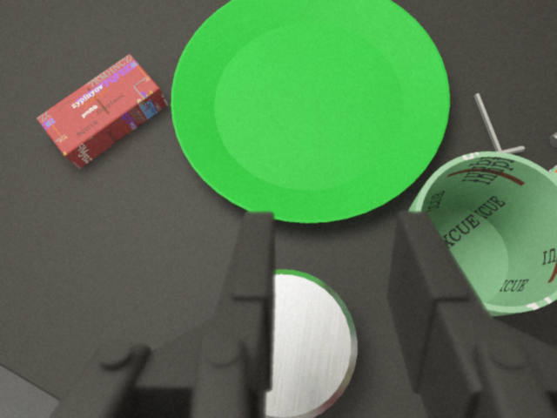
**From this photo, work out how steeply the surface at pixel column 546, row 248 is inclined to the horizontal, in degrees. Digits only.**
87

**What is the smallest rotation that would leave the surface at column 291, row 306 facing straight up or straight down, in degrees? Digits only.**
0

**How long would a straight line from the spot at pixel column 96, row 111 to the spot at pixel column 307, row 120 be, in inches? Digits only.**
5.9

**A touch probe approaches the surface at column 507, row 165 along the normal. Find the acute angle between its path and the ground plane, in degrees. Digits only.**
0

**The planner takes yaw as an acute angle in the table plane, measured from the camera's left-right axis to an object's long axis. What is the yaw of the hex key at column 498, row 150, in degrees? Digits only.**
78

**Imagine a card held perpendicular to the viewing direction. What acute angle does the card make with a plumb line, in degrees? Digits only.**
72

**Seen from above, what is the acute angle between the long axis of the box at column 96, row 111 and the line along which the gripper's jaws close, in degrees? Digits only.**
40

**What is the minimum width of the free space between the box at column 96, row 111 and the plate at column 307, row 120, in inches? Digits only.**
0.3

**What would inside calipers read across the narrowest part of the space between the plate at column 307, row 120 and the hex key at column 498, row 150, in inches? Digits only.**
1.1

